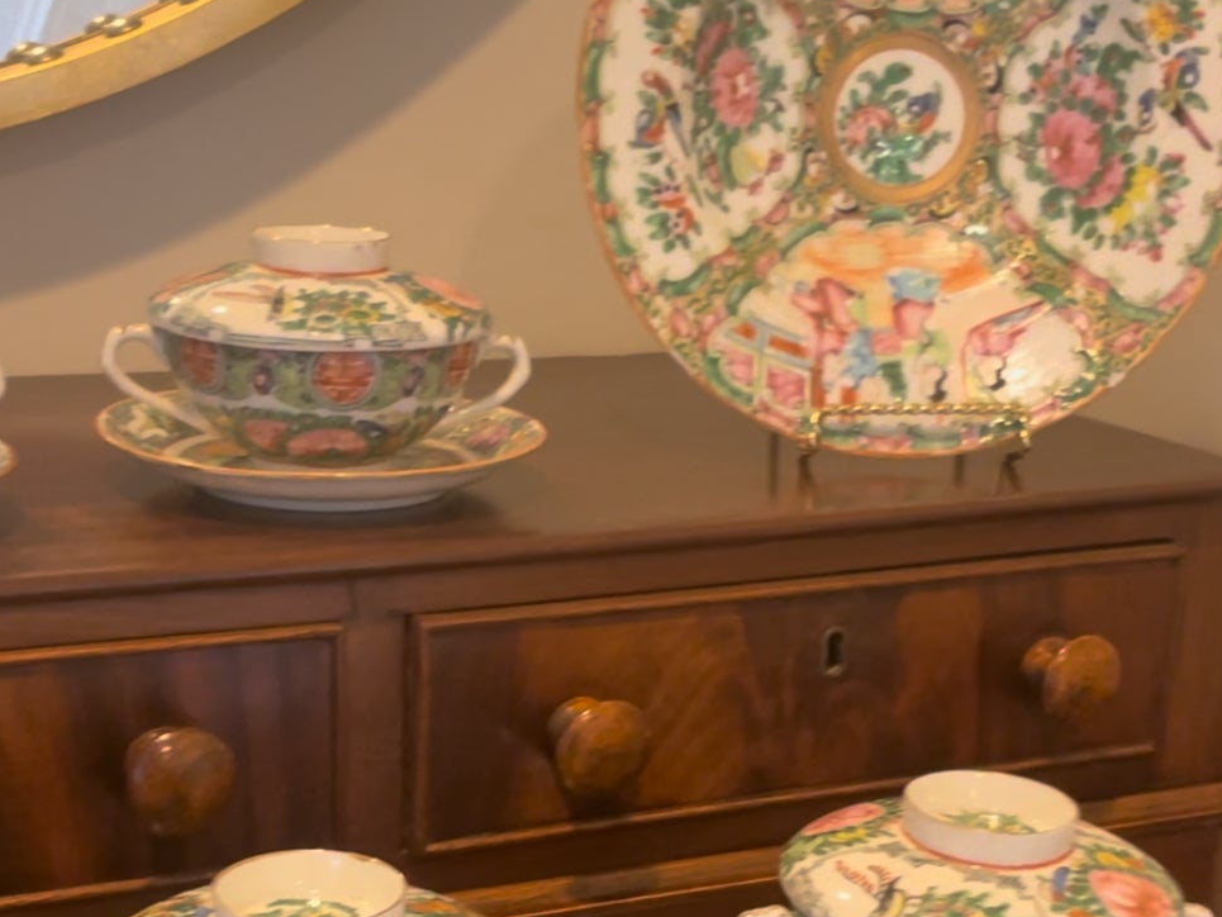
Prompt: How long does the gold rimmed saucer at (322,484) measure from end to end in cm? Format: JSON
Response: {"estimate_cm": 14.0}

